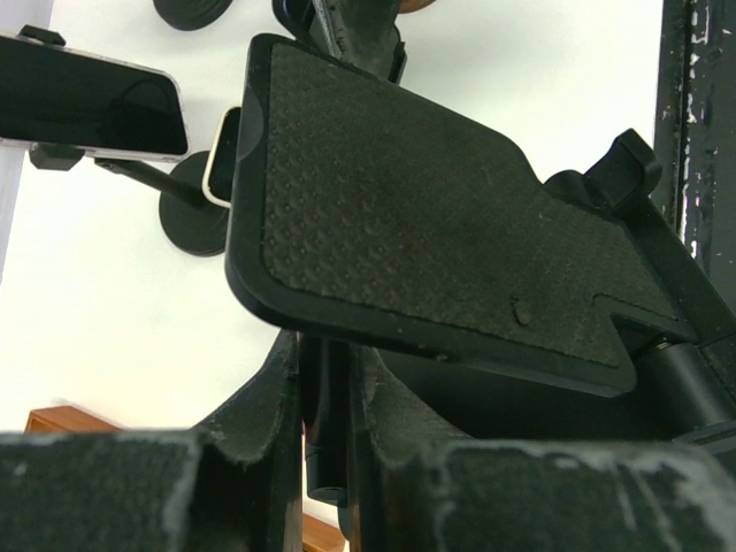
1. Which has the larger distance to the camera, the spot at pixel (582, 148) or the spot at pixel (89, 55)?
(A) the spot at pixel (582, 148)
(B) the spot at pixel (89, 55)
A
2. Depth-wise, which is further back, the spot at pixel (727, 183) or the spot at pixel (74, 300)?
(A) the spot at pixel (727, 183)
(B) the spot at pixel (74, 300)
B
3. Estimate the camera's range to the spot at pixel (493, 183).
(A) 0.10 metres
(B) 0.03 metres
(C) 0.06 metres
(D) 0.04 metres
A
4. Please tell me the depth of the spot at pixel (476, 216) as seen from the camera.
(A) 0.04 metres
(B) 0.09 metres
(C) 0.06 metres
B
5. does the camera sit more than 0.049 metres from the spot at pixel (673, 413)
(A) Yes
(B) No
A
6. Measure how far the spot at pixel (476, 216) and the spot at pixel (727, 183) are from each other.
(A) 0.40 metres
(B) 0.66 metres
A
